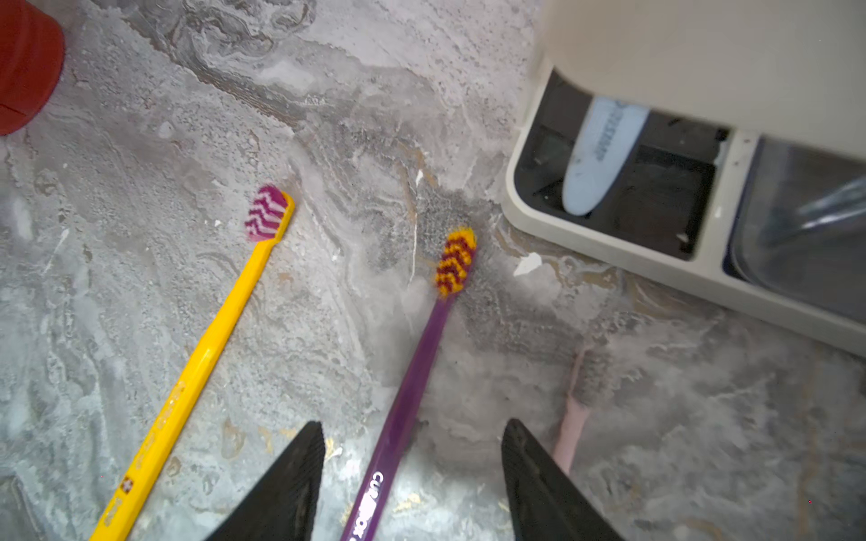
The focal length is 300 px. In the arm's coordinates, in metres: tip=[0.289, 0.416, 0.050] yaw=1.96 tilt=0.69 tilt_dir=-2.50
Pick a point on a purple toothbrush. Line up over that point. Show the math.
Purple toothbrush: pixel (415, 370)
Where the gripper would land: (433, 412)
Offset right in the image ≈ -0.007 m
Offset up in the image ≈ 0.016 m
Image right, in the arm's axes = (cos(yaw), sin(yaw)) = (cos(1.96), sin(1.96)) = (-0.379, 0.925)
Image up, in the arm's axes = (-sin(yaw), cos(yaw)) = (-0.925, -0.379)
Move = offset right · image right + offset up · image up = -0.007 · (-0.379, 0.925) + 0.016 · (-0.925, -0.379) = (-0.012, -0.013) m
Goal = tip + move = (0.289, 0.416) + (-0.012, -0.013) = (0.277, 0.403) m
Length of the move = √((-0.012)² + (-0.013)²) = 0.018 m
Lined up to begin with (within 0.02 m)? 0.018 < 0.02, so yes
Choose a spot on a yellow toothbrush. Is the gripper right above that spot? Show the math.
Yellow toothbrush: pixel (201, 359)
Where the gripper would land: (433, 412)
Offset right in the image ≈ -0.109 m
Offset up in the image ≈ 0.018 m
Image right, in the arm's axes = (cos(yaw), sin(yaw)) = (cos(1.96), sin(1.96)) = (-0.379, 0.925)
Image up, in the arm's axes = (-sin(yaw), cos(yaw)) = (-0.925, -0.379)
Move = offset right · image right + offset up · image up = -0.109 · (-0.379, 0.925) + 0.018 · (-0.925, -0.379) = (0.025, -0.108) m
Goal = tip + move = (0.289, 0.416) + (0.025, -0.108) = (0.314, 0.308) m
Length of the move = √(0.025² + (-0.108)²) = 0.111 m
Lined up (within 0.02 m)? 0.111 ≥ 0.02, so no
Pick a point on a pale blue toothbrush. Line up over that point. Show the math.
Pale blue toothbrush: pixel (601, 155)
Where the gripper would land: (433, 412)
Offset right in the image ≈ 0.061 m
Offset up in the image ≈ 0.082 m
Image right, in the arm's axes = (cos(yaw), sin(yaw)) = (cos(1.96), sin(1.96)) = (-0.379, 0.925)
Image up, in the arm's axes = (-sin(yaw), cos(yaw)) = (-0.925, -0.379)
Move = offset right · image right + offset up · image up = 0.061 · (-0.379, 0.925) + 0.082 · (-0.925, -0.379) = (-0.099, 0.025) m
Goal = tip + move = (0.289, 0.416) + (-0.099, 0.025) = (0.190, 0.441) m
Length of the move = √((-0.099)² + 0.025²) = 0.102 m
Lined up to begin with (within 0.02 m)? 0.102 ≥ 0.02, so no
